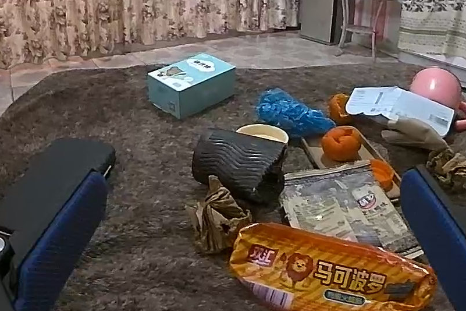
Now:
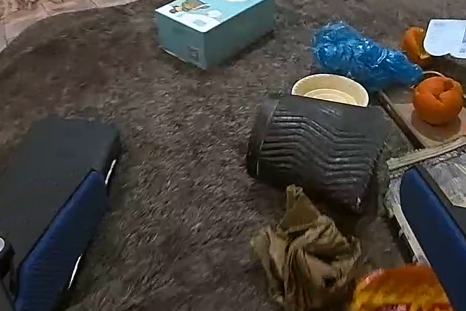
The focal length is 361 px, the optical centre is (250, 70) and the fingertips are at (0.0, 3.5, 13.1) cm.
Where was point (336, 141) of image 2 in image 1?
[244, 155]
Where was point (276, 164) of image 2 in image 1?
[207, 166]
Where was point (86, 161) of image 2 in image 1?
[91, 163]
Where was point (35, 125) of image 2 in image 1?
[55, 142]
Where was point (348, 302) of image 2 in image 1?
[235, 240]
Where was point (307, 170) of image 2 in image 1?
[224, 170]
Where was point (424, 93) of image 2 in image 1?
[328, 137]
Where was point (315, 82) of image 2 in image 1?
[252, 128]
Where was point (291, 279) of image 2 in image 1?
[204, 226]
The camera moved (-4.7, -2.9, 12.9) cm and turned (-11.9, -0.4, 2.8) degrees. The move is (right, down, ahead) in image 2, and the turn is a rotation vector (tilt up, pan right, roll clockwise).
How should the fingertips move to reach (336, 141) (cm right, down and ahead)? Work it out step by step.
In image 1: (244, 155)
Lens distortion: small
With the camera's turn undone = (244, 155) rotated by (11.9, 0.4, -2.8) degrees = (249, 79)
Shift in x = 249 - 336 = -87 px
Pixels from centre = 249 - 250 = -1 px
Depth = (focal length · move right - pixels from centre · move ahead) / shift = (361 · (-4.7) - (-1) · 12.9) / (-87) = (-1696.7 - (-12.9)) / (-87) = -1683.8 / (-87) = 19.4 cm
Right of the camera ≈ 4.8 cm
Down from the camera ≈ 3.9 cm
From the fingertips = (right, down, depth) - fingertips = (4.8, 3.9, 19.4) - (0.0, 3.5, 13.1) = (4.8, 0.4, 6.3) cm
Is that point where the fingertips would close? no
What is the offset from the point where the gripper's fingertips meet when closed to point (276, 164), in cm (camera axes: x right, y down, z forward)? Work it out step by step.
In image 1: (207, 166)
Lens distortion: small
With the camera's turn undone = (207, 166) rotated by (11.9, 0.4, -2.8) degrees = (214, 91)
Shift in y = 91 - 164 = -73 px
Pixels from centre = 91 - 70 = 21 px
Depth = (focal length · move down - pixels from centre · move ahead) / shift = (361 · (-2.9) - 21 · 12.9) / (-73) = (-1046.9 - 270.9) / (-73) = -1317.8 / (-73) = 18.1 cm
Right of the camera = (x - centre x) · depth / focal length = (276 - 250) · 18.1 / 361 = 1.3 cm
Down from the camera = (y - centre y) · depth / focal length = (164 - 70) · 18.1 / 361 = 4.7 cm
From the fingertips = (right, down, depth) - fingertips = (1.3, 4.7, 18.1) - (0.0, 3.5, 13.1) = (1.3, 1.2, 5.0) cm
Is that point where the fingertips would close? no
